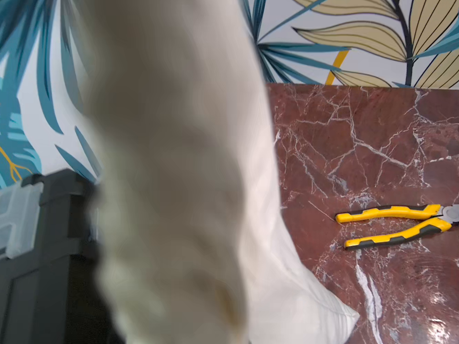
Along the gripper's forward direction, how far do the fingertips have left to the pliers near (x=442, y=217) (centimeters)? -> 19.0
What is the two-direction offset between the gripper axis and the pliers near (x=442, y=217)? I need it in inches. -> right: 11.5 / down: 2.6
